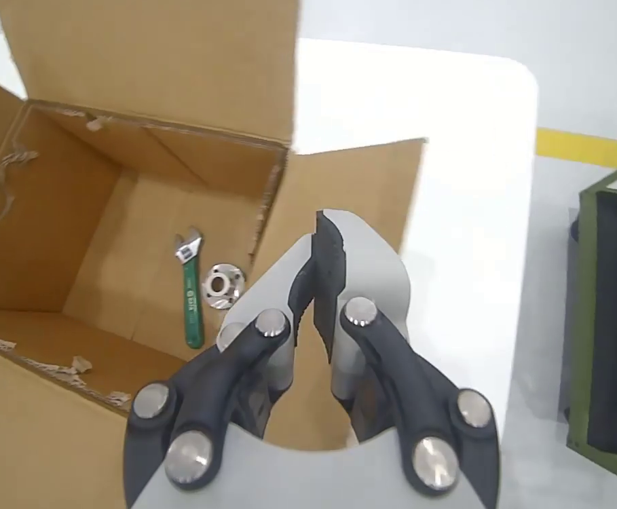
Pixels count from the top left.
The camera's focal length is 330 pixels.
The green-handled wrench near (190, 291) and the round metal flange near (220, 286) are 38 mm apart.
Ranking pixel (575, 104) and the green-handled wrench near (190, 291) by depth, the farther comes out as pixel (575, 104).
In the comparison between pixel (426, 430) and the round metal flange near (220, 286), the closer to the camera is pixel (426, 430).
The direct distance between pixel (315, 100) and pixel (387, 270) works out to 415 mm.
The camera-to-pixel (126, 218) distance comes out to 460 mm.
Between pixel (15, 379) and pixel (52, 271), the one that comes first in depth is pixel (15, 379).
